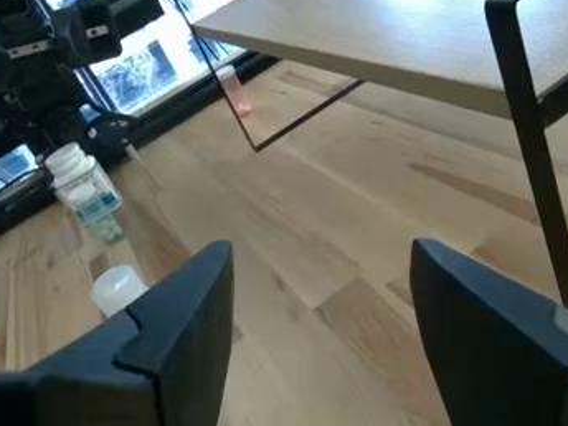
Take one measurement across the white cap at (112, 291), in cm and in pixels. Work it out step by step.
True size ≈ 3.4 cm
Opposite edges: (96, 304), (136, 273)
Apparent size = √((136 - 96)² + (304 - 273)²) = 51 px
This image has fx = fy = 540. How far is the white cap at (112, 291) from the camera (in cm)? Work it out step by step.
Depth = focal length · true size / apparent size = 540 · 3.4 / 51 = 36.0 cm
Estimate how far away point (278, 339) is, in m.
0.338
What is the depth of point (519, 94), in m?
0.161
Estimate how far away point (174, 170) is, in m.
0.628
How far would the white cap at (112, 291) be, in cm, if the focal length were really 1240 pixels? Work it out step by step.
Depth = focal length · true size / apparent size = 1240 · 3.4 / 51 = 82.7 cm
